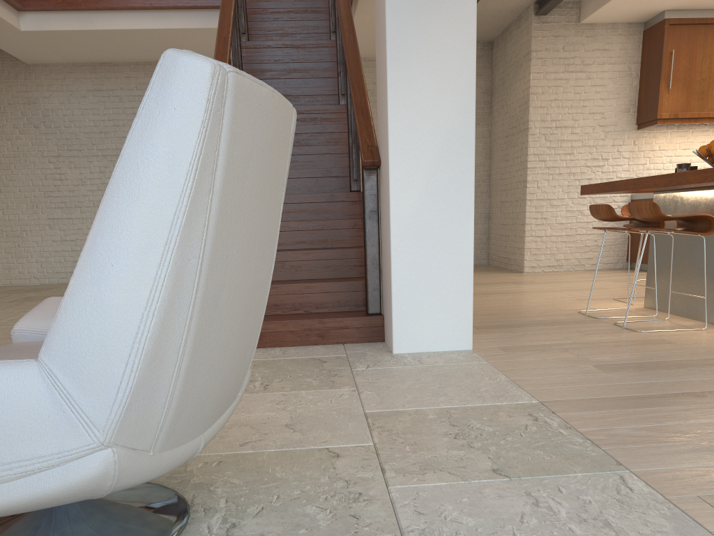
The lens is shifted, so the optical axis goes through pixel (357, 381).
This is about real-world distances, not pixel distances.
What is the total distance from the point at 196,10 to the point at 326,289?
16.0 feet

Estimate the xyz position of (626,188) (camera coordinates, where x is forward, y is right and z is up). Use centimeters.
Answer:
(403, 179, 128)

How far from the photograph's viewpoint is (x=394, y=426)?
218cm

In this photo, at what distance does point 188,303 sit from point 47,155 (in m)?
8.74

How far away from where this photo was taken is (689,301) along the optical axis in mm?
4071

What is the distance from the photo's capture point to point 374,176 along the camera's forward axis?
350cm

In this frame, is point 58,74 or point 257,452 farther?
point 58,74

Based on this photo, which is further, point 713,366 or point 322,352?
point 322,352

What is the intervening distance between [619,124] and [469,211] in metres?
5.30

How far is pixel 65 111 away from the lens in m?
8.17

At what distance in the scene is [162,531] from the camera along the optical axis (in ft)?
4.70

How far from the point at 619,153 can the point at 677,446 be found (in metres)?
6.60

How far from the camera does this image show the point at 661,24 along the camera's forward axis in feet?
22.0

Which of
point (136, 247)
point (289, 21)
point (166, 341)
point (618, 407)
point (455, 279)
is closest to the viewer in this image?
point (136, 247)

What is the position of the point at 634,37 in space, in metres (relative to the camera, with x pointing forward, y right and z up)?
(7.06, 3.23, 3.99)

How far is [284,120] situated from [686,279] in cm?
372

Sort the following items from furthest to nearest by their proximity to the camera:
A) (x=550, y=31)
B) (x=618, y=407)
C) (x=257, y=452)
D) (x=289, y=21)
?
1. (x=550, y=31)
2. (x=289, y=21)
3. (x=618, y=407)
4. (x=257, y=452)

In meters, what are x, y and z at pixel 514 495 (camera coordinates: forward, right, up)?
(1.61, 0.42, -0.30)

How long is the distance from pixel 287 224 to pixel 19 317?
2.83m

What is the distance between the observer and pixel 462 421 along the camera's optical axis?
220cm

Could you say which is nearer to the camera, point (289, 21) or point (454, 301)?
point (454, 301)

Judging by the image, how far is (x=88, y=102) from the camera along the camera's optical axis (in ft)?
26.8

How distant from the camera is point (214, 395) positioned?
129 cm
